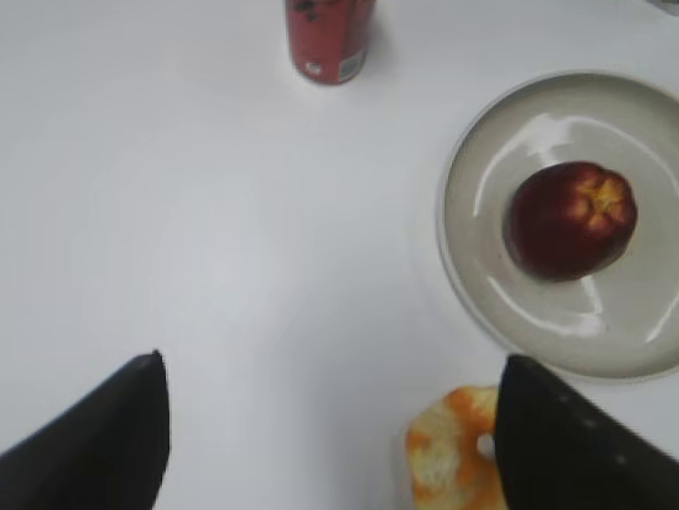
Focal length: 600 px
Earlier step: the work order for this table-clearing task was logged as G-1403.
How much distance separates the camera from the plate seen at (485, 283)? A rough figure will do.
approx. 16 inches
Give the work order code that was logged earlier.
G-1403
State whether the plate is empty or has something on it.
It has something on it
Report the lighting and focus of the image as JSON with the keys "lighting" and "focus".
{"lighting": "bright", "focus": "slightly soft"}
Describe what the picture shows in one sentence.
A dark red, apple-like fruit sits on a pale greyish plate on a white surface, with part of a red can-like object at the top, a yellow and orange item at the bottom, and two black gripper fingers in the lower corners.
